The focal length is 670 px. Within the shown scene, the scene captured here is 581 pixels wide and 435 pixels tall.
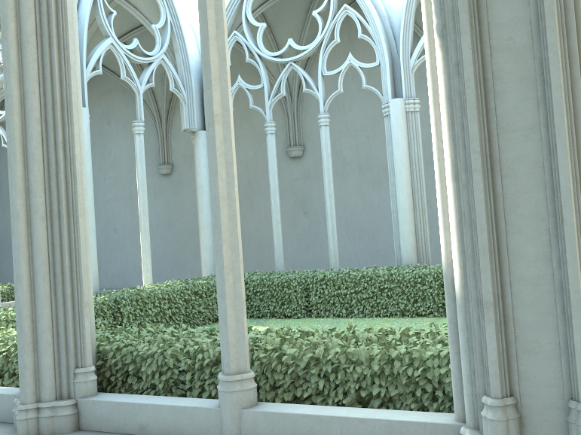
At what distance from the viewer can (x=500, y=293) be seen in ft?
10.8

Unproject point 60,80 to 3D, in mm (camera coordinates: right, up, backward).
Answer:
(-1746, 1048, -5142)

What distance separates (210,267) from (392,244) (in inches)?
202

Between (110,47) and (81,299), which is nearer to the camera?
(81,299)

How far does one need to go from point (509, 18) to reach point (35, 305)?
3.84 m

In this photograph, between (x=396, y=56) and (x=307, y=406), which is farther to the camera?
(x=396, y=56)

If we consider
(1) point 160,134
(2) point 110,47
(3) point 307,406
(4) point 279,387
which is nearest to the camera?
(3) point 307,406

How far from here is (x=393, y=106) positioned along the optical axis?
40.8 feet

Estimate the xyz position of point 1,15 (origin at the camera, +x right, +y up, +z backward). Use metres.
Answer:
(-2.16, 1.52, -5.07)

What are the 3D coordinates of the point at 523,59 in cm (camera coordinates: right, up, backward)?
(116, 79, -326)

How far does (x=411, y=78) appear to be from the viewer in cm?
1255

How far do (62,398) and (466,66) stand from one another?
12.3 feet

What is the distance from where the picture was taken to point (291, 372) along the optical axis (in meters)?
4.79

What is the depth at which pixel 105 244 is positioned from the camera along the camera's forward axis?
22127mm

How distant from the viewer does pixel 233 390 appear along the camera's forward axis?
4.33 m

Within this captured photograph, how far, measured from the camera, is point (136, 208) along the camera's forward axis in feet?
70.4

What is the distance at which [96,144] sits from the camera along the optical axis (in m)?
22.3

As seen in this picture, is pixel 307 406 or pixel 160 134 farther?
pixel 160 134

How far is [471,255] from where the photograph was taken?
11.2 ft

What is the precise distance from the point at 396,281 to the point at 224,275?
7773 millimetres

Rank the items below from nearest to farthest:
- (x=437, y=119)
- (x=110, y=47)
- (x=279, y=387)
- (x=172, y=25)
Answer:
1. (x=437, y=119)
2. (x=279, y=387)
3. (x=110, y=47)
4. (x=172, y=25)

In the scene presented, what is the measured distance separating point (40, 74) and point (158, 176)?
1605 centimetres

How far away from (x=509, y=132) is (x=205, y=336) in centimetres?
338
